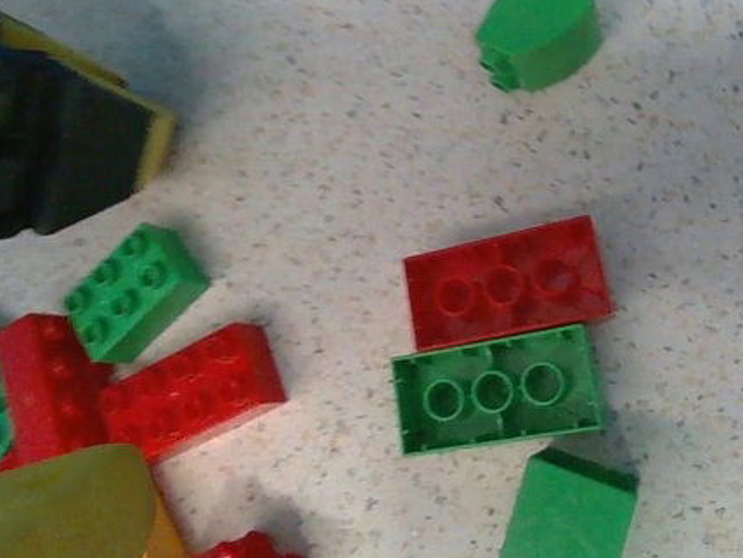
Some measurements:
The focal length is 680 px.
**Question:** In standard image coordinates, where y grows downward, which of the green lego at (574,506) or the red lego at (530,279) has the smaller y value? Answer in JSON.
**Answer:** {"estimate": "the red lego"}

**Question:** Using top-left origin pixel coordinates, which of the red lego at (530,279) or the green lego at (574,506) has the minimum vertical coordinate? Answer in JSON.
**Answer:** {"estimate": "the red lego"}

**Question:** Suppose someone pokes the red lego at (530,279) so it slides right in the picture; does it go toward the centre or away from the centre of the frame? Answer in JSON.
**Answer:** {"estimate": "away from the centre"}

